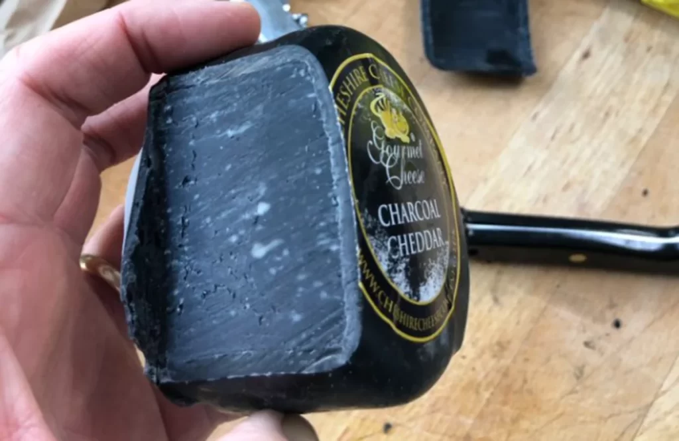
(1) What's the range from the camera to the wedge of black cheese?
A. 45 mm B. 96 mm C. 205 mm
Solution: C
(2) What's the camera depth reading for the point at (x=282, y=80)?
A. 119 mm B. 214 mm C. 384 mm
Solution: B
(3) Where along the depth axis is the point at (x=345, y=270), counting from the camera?
A. 28 mm B. 201 mm C. 104 mm D. 54 mm
Solution: B
(4) What depth would a depth sensor at the camera report for the round gold-rimmed label?
A. 215 mm B. 140 mm C. 92 mm
Solution: A
(5) Is the point at (x=40, y=94) more distant from the camera than 300 mm?
A. Yes B. No
Solution: B
(6) Say the depth of the point at (x=544, y=287).
A. 322 mm B. 1391 mm C. 155 mm D. 669 mm
Solution: A
